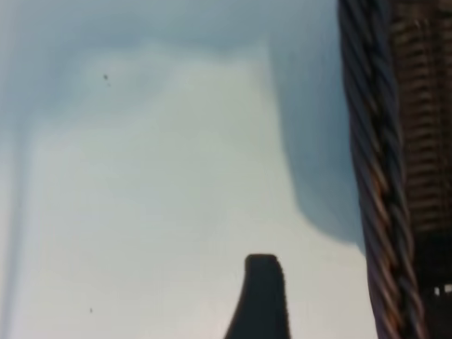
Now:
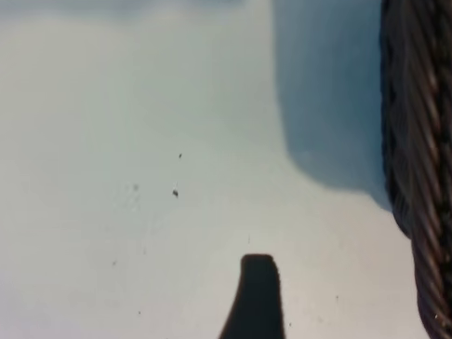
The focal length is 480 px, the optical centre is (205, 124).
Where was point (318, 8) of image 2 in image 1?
out of view
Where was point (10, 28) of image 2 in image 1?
out of view
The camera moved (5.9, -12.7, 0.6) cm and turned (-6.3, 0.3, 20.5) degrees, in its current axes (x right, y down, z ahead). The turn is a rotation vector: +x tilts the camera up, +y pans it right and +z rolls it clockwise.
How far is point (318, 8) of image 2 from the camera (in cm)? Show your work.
Match in image 1: out of view, so can't triangulate
Depth: about 24.0 cm
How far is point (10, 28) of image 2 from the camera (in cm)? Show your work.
Match in image 1: out of view, so can't triangulate
Depth: about 23.2 cm
